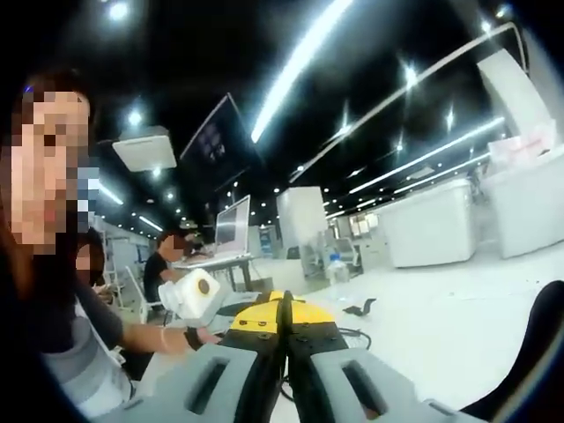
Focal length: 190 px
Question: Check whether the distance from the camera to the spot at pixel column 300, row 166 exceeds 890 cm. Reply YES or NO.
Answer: NO

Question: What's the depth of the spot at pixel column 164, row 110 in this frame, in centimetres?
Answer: around 189.2 cm

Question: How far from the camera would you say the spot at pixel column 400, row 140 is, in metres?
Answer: around 3.518 m

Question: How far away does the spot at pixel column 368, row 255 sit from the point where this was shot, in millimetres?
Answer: around 2824 mm

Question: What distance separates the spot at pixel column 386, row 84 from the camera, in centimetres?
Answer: around 203.5 cm

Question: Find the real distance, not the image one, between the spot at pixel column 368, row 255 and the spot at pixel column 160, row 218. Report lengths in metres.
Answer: around 5.789 m

